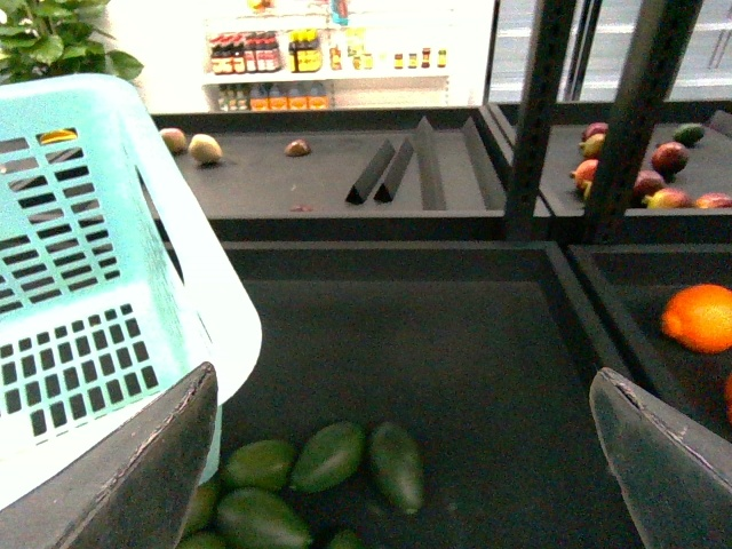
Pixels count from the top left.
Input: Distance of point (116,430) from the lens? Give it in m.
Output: 0.076 m
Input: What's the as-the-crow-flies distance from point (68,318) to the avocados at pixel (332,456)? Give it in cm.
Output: 28.6 cm
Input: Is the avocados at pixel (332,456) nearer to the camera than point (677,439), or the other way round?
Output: point (677,439)
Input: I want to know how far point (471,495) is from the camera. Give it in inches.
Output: 19.0 in
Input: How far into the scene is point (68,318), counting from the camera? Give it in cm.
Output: 40.8 cm
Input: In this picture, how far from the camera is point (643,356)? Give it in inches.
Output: 22.2 in
